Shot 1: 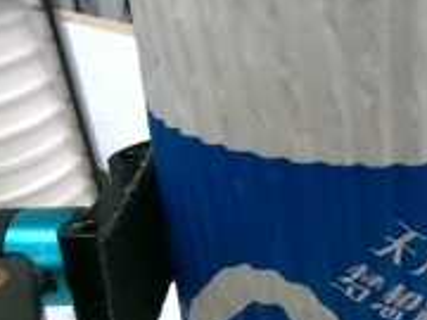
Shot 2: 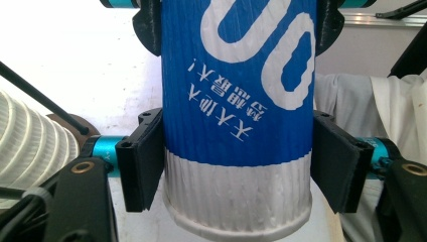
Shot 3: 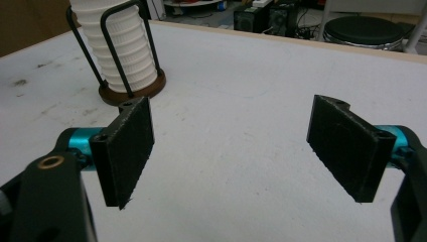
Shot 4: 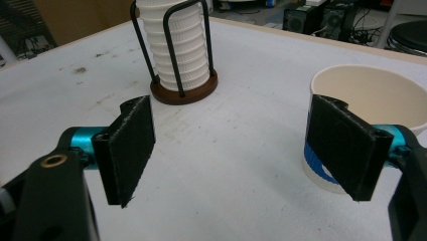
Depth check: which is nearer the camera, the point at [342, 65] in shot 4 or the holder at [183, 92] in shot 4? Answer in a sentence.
Of the point at [342, 65] in shot 4 and the holder at [183, 92] in shot 4, the shallower in depth is the point at [342, 65] in shot 4.
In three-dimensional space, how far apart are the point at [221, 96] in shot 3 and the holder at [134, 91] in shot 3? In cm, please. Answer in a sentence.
The actual distance between the point at [221, 96] in shot 3 and the holder at [134, 91] in shot 3 is close to 13.0 cm.
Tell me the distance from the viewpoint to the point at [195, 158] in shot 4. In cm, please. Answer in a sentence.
The photo places the point at [195, 158] in shot 4 at a depth of 23.9 cm.
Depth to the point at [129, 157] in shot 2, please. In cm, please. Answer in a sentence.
Relative to the camera, the point at [129, 157] in shot 2 sits at a depth of 6.8 cm.
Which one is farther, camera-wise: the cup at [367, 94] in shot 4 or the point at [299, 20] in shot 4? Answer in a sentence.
Measured from the camera, the farther of the cup at [367, 94] in shot 4 and the point at [299, 20] in shot 4 is the point at [299, 20] in shot 4.
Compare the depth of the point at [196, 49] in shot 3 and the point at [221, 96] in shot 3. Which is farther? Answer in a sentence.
Of the point at [196, 49] in shot 3 and the point at [221, 96] in shot 3, the one farther from the camera is the point at [196, 49] in shot 3.
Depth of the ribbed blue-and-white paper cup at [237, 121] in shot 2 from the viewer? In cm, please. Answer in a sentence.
The estimated depth of the ribbed blue-and-white paper cup at [237, 121] in shot 2 from the camera is 6.5 cm.
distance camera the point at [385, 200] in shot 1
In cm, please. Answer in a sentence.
The range from the camera to the point at [385, 200] in shot 1 is 6.2 cm.
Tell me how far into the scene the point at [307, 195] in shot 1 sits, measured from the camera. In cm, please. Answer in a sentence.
By my estimate, the point at [307, 195] in shot 1 is 6.4 cm from the camera.
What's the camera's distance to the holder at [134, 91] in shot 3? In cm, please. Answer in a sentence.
The holder at [134, 91] in shot 3 sits 32.5 cm from the camera.
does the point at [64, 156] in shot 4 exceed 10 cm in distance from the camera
no
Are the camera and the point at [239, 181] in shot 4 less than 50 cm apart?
yes
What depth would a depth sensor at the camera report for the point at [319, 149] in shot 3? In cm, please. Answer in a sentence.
The distance from the camera to the point at [319, 149] in shot 3 is 10.4 cm.
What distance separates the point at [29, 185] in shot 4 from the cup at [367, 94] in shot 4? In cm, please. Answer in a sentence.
The point at [29, 185] in shot 4 and the cup at [367, 94] in shot 4 sit about 22.1 cm from each other.
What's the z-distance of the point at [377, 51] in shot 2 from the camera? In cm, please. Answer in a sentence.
The camera sees the point at [377, 51] in shot 2 at a depth of 105.1 cm.
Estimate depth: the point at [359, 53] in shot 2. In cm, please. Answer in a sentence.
From the lens, the point at [359, 53] in shot 2 is about 104.9 cm away.
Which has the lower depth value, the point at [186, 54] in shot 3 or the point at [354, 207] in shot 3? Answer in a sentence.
For the point at [186, 54] in shot 3 versus the point at [354, 207] in shot 3, closer to the camera is the point at [354, 207] in shot 3.
